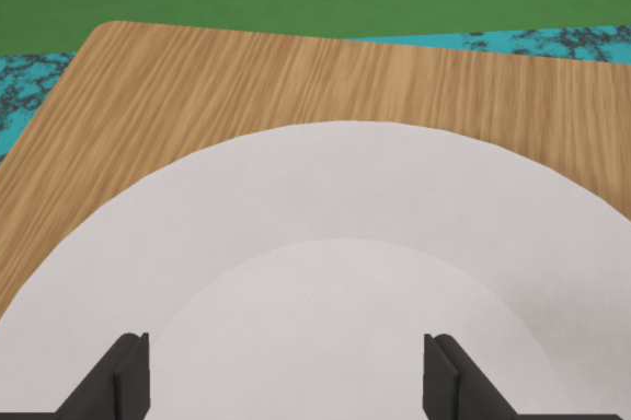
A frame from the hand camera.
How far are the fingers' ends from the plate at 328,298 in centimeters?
10.0 cm.
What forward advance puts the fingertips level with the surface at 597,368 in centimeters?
6.6 cm.
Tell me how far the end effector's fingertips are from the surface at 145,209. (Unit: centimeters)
14.1 cm.
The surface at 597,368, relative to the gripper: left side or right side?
Right.
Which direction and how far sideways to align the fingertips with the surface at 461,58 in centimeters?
Right: 9.2 cm.
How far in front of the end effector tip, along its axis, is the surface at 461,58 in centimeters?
19.5 cm.
